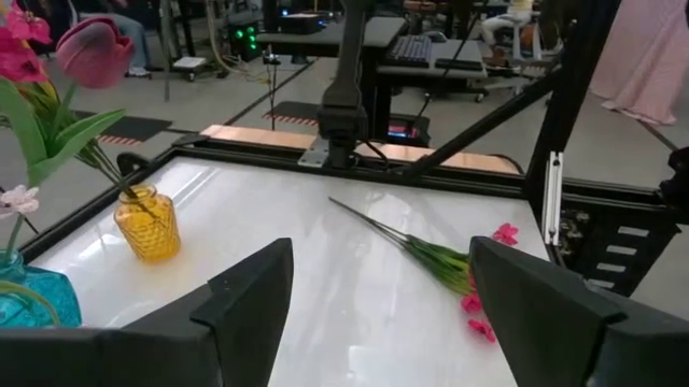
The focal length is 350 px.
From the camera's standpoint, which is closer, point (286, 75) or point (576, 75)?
point (576, 75)

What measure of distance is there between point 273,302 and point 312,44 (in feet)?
4.084

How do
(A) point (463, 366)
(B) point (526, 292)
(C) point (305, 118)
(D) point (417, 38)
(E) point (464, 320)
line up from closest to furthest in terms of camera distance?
1. (B) point (526, 292)
2. (A) point (463, 366)
3. (E) point (464, 320)
4. (D) point (417, 38)
5. (C) point (305, 118)

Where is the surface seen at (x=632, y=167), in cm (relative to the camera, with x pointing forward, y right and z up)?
(256.2, 211.9, 22.0)

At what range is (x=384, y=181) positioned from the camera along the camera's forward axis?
688 mm

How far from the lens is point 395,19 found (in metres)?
1.567

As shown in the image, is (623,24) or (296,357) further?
(623,24)

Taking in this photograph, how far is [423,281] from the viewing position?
47.6 centimetres

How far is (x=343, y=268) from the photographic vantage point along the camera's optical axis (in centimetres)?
49.5

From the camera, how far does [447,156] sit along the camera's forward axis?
0.643 m

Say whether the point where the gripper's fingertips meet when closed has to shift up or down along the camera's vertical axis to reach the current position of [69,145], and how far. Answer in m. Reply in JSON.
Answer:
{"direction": "up", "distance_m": 0.056}

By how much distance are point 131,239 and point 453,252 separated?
0.445 meters

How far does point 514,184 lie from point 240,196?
521 millimetres

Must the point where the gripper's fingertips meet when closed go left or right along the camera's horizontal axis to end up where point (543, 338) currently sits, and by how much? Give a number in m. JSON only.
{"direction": "right", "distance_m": 0.031}

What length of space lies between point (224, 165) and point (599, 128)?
3.598 meters

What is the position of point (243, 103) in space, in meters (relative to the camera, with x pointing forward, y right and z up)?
(3.479, -1.034, 0.931)

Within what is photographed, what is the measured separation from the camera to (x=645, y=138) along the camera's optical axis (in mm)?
3012

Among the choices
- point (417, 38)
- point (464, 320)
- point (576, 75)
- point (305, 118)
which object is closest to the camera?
point (464, 320)

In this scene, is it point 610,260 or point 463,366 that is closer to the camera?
point 463,366

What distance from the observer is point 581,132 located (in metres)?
3.082

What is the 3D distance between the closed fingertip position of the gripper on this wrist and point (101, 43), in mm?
226

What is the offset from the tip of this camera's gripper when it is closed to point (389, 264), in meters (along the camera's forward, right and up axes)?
(0.392, 0.050, -0.079)

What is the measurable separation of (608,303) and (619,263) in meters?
0.754

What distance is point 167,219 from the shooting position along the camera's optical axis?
0.490 m

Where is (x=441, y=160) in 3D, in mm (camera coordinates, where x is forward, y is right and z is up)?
(652, 177, 68)

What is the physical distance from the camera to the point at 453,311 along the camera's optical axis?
1.427 feet

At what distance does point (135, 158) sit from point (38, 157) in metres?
0.523
